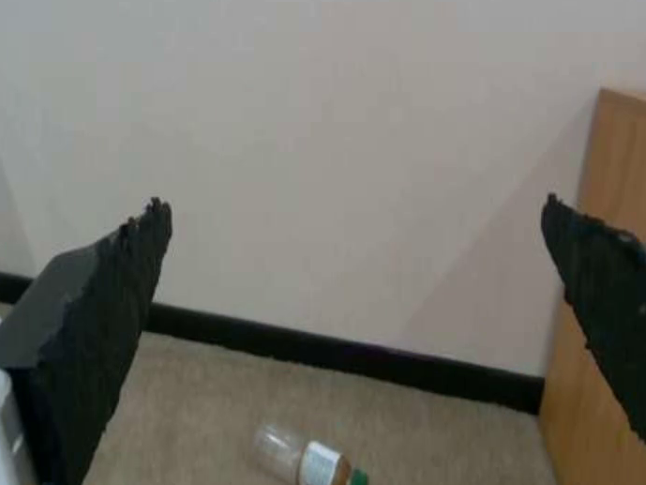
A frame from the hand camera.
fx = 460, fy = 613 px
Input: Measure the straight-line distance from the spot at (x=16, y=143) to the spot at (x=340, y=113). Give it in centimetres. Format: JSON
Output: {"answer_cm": 62.3}
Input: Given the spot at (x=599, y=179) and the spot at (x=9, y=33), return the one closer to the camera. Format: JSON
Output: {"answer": "spot at (x=599, y=179)"}
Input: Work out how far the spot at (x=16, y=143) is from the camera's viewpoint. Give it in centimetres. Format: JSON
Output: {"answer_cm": 85.2}
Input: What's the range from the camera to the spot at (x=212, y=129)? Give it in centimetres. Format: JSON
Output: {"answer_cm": 77.8}
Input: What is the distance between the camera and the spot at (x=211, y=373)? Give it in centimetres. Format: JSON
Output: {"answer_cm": 82.9}
